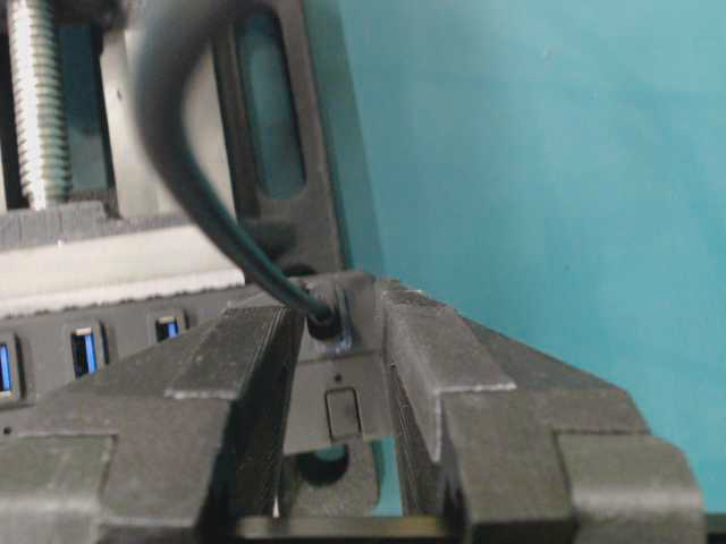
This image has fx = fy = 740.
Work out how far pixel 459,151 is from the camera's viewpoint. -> 25.8 centimetres
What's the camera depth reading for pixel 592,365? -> 25.3 centimetres
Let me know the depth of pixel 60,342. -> 18.4 centimetres
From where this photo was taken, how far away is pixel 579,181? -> 26.1 centimetres
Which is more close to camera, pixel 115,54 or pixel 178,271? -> Pixel 178,271
